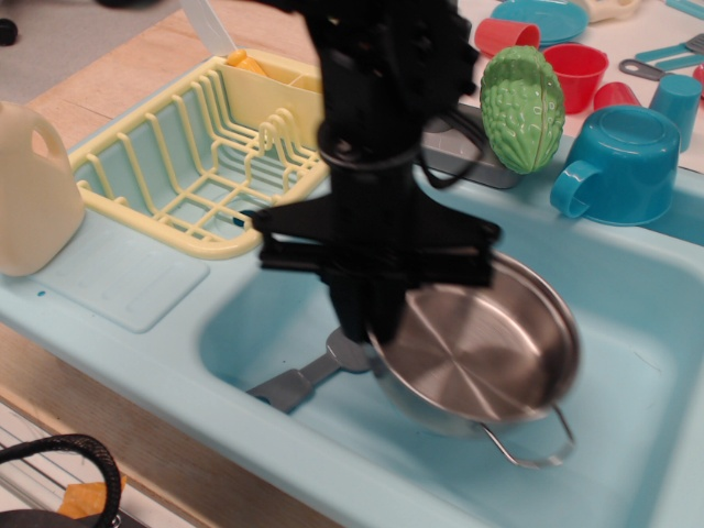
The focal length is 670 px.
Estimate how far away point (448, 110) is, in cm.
23.1
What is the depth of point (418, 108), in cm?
21.7
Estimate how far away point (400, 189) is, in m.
0.245
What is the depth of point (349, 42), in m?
0.219
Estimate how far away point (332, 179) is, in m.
0.248
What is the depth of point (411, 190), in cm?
27.3
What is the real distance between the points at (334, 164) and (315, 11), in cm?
7.2
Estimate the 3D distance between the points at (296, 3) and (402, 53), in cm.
4.4
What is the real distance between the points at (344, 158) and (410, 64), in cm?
4.2
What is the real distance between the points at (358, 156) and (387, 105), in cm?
2.2
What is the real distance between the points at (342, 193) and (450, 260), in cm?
6.1
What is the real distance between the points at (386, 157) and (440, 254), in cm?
6.9
